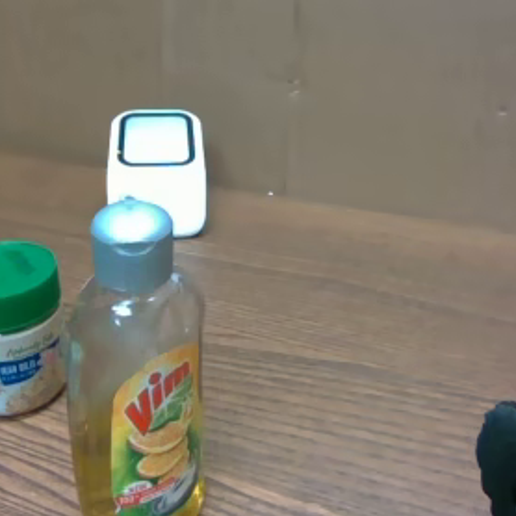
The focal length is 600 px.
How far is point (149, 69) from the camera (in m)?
0.668
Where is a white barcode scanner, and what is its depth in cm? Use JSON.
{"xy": [158, 166], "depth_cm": 55.3}
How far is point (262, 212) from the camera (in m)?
0.616
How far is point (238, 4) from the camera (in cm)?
60.0
